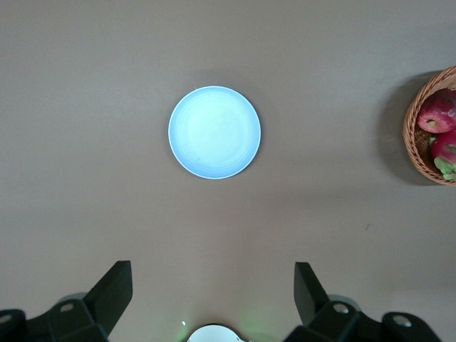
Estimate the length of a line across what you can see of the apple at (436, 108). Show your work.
Real span ≈ 8.0 cm
Opposite edges: (436, 91), (436, 133)
Span in the image = 133 - 91 = 42 px
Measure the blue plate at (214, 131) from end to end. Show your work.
Real span ≈ 19.7 cm
Opposite edges: (214, 86), (214, 179)
Span in the image = 179 - 86 = 93 px
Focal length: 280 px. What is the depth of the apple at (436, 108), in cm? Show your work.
Depth = focal length × real span / span in the image = 280 × 8.0 / 42 = 53.3 cm
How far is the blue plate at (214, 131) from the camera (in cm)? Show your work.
Depth = focal length × real span / span in the image = 280 × 19.7 / 93 = 59.3 cm
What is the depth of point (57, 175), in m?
0.636
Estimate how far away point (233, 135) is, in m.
0.608
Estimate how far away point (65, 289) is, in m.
0.690
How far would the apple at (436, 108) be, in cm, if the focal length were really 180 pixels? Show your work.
Depth = focal length × real span / span in the image = 180 × 8.0 / 42 = 34.3 cm
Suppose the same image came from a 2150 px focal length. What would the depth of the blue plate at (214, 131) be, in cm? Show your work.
Depth = focal length × real span / span in the image = 2150 × 19.7 / 93 = 455.4 cm
